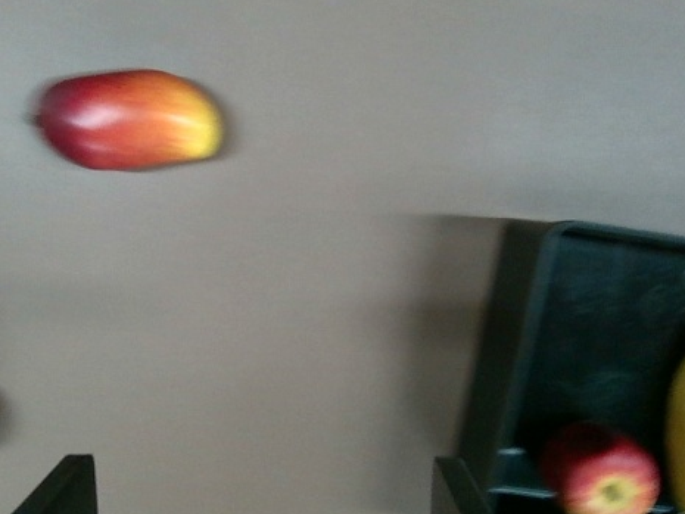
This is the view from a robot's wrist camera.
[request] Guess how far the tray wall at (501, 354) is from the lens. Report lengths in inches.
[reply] about 15.6in
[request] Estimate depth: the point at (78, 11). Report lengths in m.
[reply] about 0.391m
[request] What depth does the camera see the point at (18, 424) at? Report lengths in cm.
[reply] about 44.3cm
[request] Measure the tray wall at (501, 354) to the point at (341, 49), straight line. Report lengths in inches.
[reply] about 9.5in
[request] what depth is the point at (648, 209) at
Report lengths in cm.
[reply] about 44.6cm
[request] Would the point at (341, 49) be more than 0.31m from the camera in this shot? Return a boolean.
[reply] true
